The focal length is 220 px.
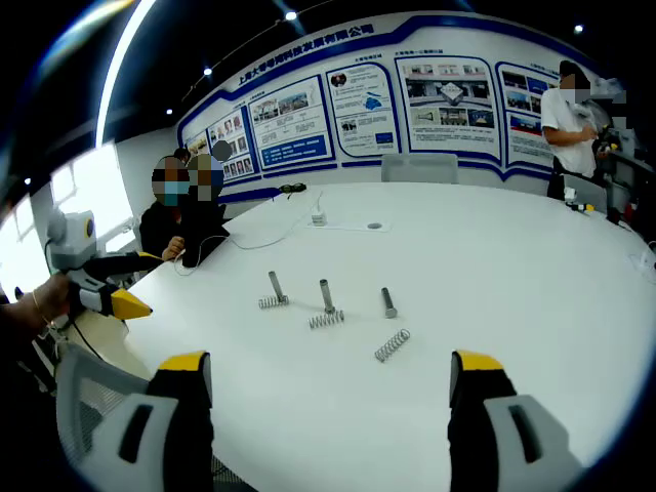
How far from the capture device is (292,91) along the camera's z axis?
2.023 meters

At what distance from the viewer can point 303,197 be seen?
104.2 centimetres

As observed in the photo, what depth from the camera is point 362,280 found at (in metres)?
0.385

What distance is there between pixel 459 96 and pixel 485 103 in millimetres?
264

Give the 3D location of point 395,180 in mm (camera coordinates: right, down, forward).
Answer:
(351, -403, 1113)

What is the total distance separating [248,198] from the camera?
3269mm

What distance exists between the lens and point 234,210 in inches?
142.42

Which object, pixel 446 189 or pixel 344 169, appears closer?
pixel 446 189

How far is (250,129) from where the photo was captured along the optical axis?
8.369 ft

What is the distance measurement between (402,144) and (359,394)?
7.239ft

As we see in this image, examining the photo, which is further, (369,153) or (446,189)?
(369,153)

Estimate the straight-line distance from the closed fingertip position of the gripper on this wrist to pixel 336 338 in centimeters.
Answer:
16.3

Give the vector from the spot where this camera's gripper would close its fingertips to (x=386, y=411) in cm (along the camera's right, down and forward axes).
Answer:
(5.3, 10.2, 4.9)

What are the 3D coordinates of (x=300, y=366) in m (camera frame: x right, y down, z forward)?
(-0.039, 0.143, 0.246)

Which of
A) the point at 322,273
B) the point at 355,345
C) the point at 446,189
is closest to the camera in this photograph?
the point at 355,345

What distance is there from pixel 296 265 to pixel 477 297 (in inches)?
14.29

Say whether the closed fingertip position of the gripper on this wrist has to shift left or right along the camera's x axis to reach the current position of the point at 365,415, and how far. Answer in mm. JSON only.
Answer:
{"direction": "right", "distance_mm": 31}

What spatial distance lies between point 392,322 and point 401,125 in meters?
2.113

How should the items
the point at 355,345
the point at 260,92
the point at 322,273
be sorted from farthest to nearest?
the point at 260,92
the point at 322,273
the point at 355,345

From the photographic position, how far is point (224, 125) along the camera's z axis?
8.801 feet

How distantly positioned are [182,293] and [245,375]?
33.1 cm

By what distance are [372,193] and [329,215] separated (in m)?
0.292

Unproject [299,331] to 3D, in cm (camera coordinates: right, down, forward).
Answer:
(-4.7, 11.4, 30.0)

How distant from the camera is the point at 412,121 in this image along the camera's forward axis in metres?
1.705

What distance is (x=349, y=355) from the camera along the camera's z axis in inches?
9.92

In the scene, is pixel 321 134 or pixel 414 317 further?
pixel 321 134

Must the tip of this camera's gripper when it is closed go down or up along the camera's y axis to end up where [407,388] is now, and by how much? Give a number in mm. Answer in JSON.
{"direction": "down", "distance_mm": 87}
